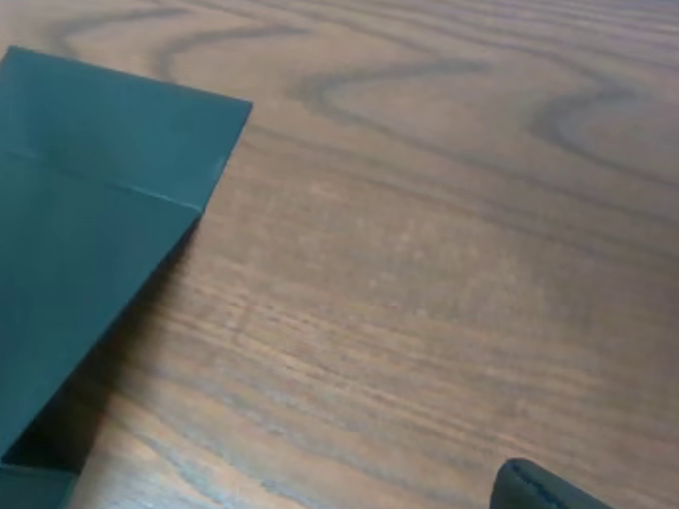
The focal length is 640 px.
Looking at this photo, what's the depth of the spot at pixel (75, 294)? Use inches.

12.7 in, roughly.

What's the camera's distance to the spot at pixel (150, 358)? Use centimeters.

About 35.0 cm from the camera.

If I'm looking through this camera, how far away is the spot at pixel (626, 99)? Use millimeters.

It's 379 mm away.

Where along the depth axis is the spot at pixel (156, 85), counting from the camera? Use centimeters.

Roughly 41.6 cm.

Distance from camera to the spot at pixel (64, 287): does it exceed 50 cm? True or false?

False

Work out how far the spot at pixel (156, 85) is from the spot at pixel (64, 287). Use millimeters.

~160 mm

